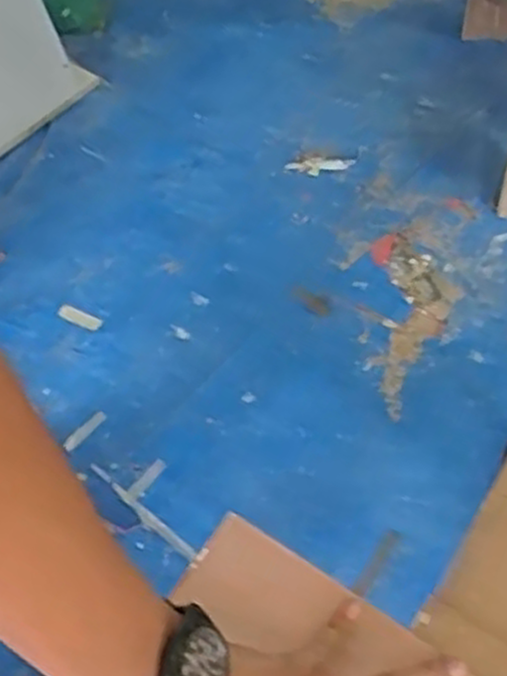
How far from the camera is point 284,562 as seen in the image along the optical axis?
18.89 inches

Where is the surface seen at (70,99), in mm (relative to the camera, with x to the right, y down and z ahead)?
(-409, -537, 1733)

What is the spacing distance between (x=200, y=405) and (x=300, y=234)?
1.297 feet

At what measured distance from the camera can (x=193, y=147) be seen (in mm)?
1683

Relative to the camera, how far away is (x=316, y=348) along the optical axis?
4.394 ft

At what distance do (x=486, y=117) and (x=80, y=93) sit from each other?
2.995 ft

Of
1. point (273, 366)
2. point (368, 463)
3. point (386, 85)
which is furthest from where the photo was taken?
point (386, 85)

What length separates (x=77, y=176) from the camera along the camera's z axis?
1666 millimetres

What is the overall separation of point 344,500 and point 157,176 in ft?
2.703

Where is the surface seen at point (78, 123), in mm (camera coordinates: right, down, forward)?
(-390, -483, 1735)

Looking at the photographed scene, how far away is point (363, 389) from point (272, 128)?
2.240 ft

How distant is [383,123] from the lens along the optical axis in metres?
1.644

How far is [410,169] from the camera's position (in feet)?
5.112

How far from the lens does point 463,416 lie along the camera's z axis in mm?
1238

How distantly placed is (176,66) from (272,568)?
157.2cm

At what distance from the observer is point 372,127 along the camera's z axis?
5.332 feet

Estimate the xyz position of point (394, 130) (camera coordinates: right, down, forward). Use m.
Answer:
(0.306, -0.453, 1.625)

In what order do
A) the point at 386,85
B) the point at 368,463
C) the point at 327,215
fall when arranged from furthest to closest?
1. the point at 386,85
2. the point at 327,215
3. the point at 368,463

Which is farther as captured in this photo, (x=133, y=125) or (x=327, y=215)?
(x=133, y=125)

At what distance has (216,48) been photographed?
6.129ft

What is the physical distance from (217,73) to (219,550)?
1.527 meters

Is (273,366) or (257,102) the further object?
(257,102)
